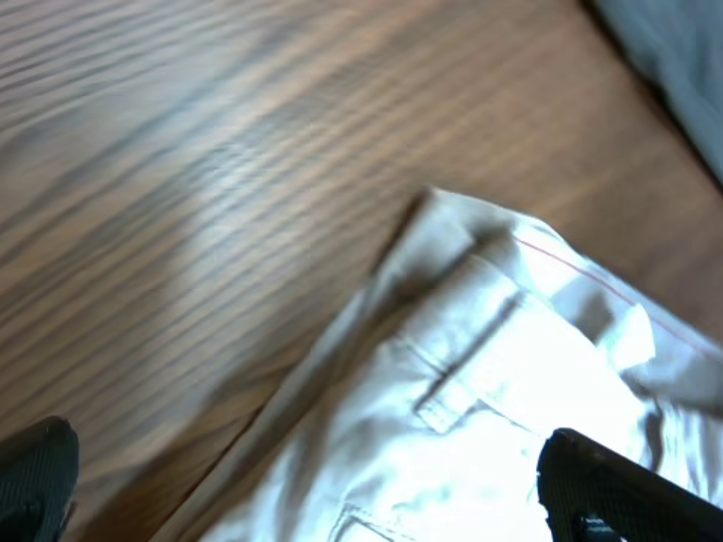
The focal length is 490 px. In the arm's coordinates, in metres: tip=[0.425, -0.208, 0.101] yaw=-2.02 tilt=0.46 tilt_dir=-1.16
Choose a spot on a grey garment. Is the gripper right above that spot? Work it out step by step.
Grey garment: at (707, 47)
Spot straight below the gripper: (227, 326)
Gap right in the image ≈ 0.241 m
Gap up in the image ≈ 0.132 m
Image right, in the arm's axes = (cos(yaw), sin(yaw)) = (cos(-2.02), sin(-2.02)) = (-0.434, -0.901)
Image up, in the arm's axes = (-sin(yaw), cos(yaw)) = (0.901, -0.434)
Move = gap right * image right + gap up * image up = 0.241 * (-0.434, -0.901) + 0.132 * (0.901, -0.434) = (0.014, -0.274) m
Target = tip + move = (0.425, -0.208) + (0.014, -0.274) = (0.439, -0.482) m
Distance to move = sqrt(0.014^2 + (-0.274)^2) = 0.274 m
Lined up (within 0.02 m)? 0.274 >= 0.02, so no
